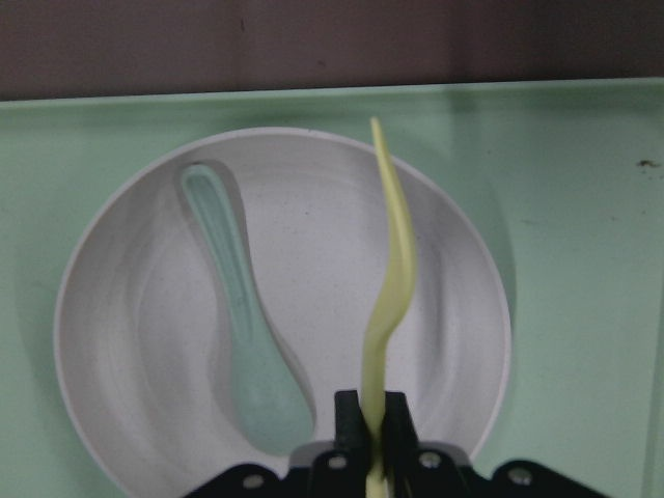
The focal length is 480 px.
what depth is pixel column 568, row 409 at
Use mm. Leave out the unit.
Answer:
248
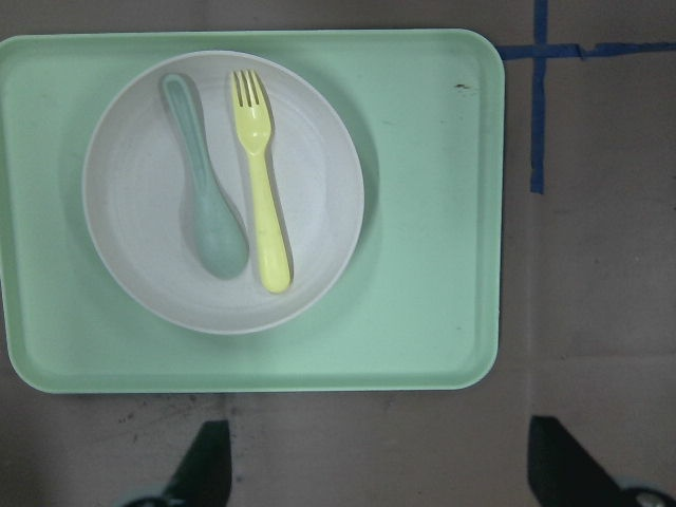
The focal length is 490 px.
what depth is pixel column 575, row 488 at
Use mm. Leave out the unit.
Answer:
116
